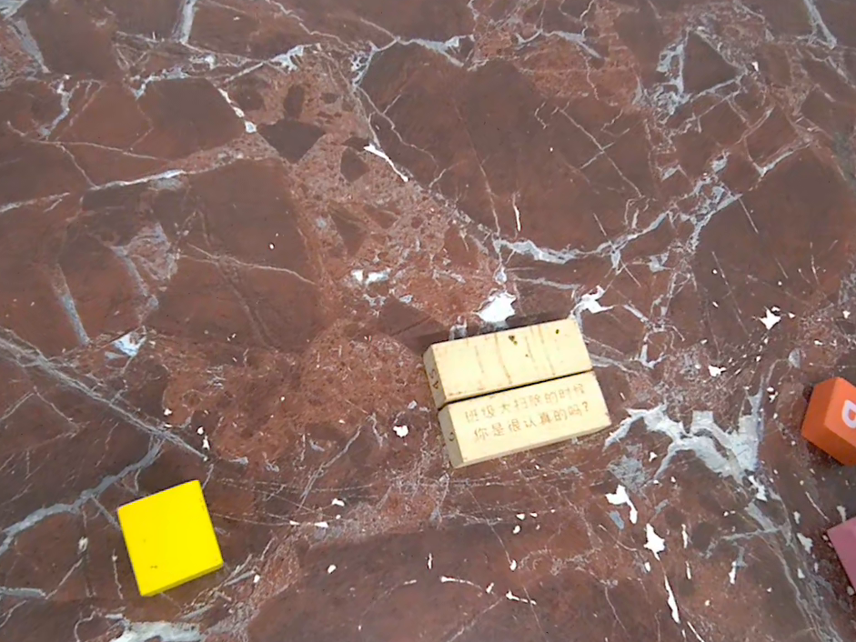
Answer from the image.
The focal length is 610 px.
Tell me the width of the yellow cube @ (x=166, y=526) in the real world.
3.0 centimeters
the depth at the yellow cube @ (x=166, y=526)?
21.9 centimeters
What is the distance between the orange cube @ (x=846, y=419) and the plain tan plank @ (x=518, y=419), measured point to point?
17.5 centimeters
